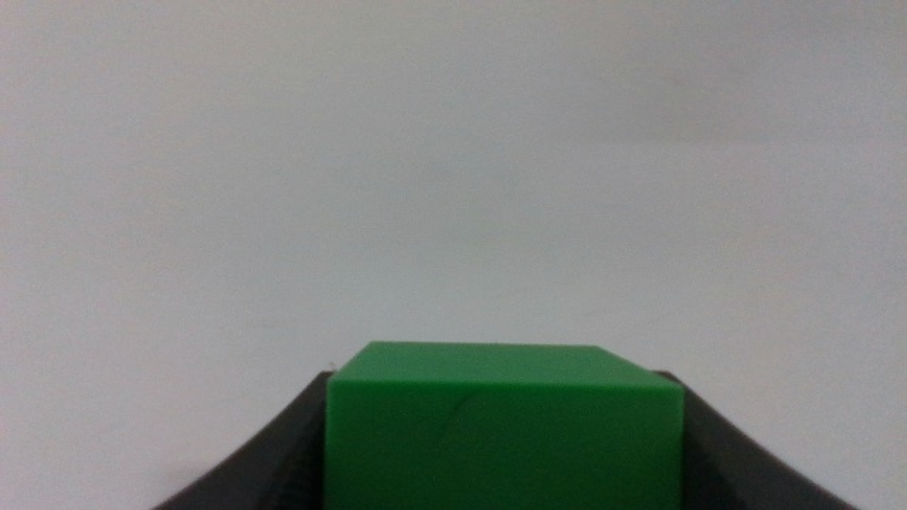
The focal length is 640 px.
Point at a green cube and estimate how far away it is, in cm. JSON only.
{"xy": [476, 425], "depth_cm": 9.7}
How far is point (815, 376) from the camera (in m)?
0.298
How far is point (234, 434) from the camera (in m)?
0.278
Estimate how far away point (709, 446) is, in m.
0.088
